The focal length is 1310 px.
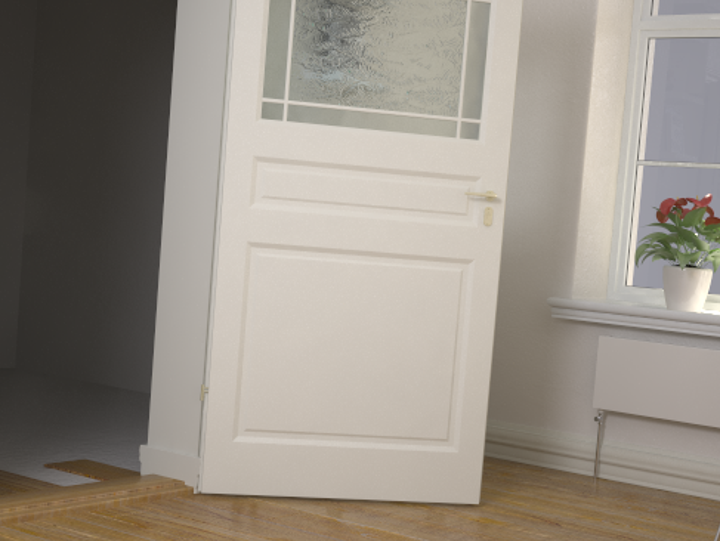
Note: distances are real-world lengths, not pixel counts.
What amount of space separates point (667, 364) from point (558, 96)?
1.38 metres

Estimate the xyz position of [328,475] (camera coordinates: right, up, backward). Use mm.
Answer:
(-118, -782, -4981)

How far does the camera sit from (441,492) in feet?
16.6

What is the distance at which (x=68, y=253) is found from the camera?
8.17m

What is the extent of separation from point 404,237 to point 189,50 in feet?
3.52

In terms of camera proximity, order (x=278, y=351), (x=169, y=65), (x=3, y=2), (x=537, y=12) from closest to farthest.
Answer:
(x=278, y=351)
(x=537, y=12)
(x=169, y=65)
(x=3, y=2)

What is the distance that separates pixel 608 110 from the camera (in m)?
6.20

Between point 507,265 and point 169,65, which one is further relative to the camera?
point 169,65

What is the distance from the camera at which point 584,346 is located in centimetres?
602

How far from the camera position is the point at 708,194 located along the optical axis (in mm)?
5657

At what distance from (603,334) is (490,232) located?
1.20m

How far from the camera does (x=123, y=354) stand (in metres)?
7.87

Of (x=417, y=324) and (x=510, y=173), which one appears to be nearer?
(x=417, y=324)

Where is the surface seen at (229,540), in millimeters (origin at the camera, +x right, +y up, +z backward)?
(-425, -884, -4280)

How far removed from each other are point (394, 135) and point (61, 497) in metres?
1.79

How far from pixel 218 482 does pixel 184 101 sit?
1.45 meters

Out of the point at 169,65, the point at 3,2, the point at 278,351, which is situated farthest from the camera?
the point at 3,2

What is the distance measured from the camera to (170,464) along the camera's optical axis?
5031mm

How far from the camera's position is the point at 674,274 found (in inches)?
224

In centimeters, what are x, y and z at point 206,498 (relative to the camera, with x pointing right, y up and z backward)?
(-57, -85, -489)

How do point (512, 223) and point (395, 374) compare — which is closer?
point (395, 374)

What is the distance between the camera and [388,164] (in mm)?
4963

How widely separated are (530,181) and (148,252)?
2.58 metres
